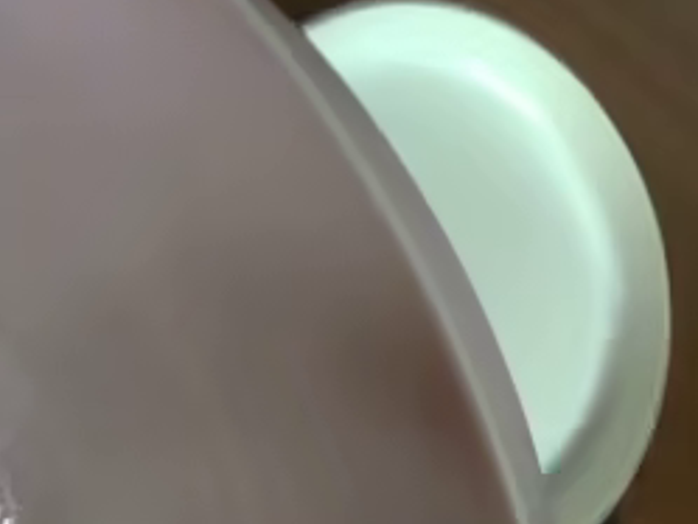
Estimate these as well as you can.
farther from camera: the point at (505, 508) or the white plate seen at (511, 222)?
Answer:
The white plate seen at (511, 222).
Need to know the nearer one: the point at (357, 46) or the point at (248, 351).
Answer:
The point at (248, 351).
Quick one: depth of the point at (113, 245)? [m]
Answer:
0.130 metres.
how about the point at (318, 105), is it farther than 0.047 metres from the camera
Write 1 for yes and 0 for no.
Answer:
1
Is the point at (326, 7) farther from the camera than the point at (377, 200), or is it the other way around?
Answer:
The point at (326, 7).
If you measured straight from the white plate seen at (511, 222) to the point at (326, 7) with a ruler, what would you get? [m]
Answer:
0.099 metres.
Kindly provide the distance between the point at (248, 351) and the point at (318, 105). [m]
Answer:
0.034 metres.
